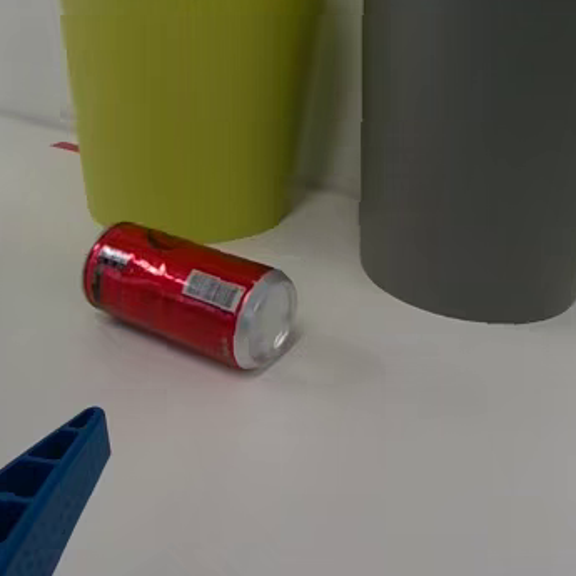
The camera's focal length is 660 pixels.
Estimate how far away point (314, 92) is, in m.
0.563
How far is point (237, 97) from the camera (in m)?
0.432
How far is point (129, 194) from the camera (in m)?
0.457
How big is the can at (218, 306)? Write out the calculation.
True span ≈ 11.3 cm
Edges: (86, 264), (291, 329)
Span in the image = √((291 − 86)² + (329 − 264)²) = 215 px
